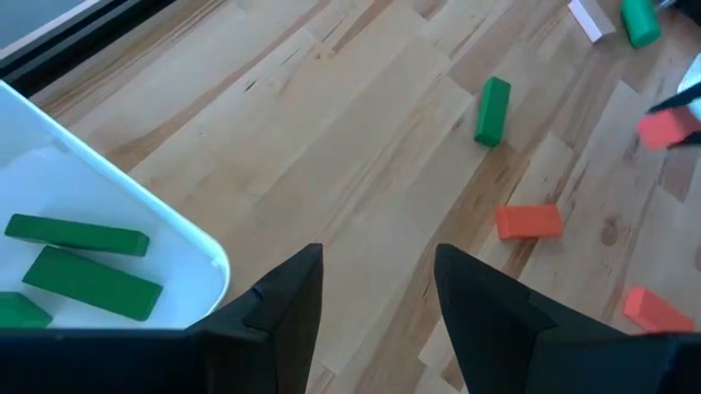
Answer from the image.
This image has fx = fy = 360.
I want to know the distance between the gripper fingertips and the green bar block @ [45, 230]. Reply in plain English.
It measures 0.243 m.
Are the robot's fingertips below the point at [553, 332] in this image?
No.
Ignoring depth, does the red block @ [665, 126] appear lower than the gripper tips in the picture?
No.
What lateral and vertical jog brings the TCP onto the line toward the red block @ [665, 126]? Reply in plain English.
Adjust 0.275 m right and 0.009 m up.
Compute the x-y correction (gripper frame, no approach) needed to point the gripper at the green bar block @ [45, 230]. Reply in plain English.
It's 0.212 m left and 0.042 m down.
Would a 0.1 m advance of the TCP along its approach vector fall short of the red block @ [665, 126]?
Yes
